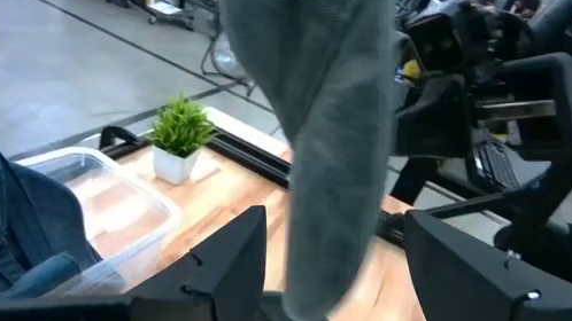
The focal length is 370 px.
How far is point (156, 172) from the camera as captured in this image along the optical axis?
0.743 metres

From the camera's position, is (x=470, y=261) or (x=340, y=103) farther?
(x=340, y=103)

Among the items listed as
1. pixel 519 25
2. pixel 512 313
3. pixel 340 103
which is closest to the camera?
pixel 512 313

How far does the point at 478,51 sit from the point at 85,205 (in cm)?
59.9

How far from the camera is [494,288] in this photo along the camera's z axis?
0.205 ft

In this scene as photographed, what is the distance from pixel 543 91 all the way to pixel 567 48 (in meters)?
0.084

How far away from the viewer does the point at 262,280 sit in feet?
0.323

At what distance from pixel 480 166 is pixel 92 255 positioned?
94.6 cm

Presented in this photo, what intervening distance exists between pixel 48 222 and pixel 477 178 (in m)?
0.965

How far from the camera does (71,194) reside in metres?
0.490

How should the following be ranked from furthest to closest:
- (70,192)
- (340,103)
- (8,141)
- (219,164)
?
(8,141) > (219,164) > (70,192) > (340,103)

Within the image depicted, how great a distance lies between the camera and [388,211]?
853 mm

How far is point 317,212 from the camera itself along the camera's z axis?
0.125 m

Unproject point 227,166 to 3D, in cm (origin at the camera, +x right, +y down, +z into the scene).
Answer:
(-13.0, 1.4, 85.1)

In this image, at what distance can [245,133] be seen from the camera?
3.308 feet

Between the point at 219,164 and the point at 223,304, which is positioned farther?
the point at 219,164

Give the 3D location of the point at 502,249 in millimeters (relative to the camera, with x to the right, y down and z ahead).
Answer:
(392, 161, 649)

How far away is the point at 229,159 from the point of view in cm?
87.8

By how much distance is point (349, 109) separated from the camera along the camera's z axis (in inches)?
4.55

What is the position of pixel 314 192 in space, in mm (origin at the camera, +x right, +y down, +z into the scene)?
(10, 11, 124)

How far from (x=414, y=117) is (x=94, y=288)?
0.342m

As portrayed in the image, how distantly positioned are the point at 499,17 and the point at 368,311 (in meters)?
0.473

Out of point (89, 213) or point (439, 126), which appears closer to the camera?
point (439, 126)
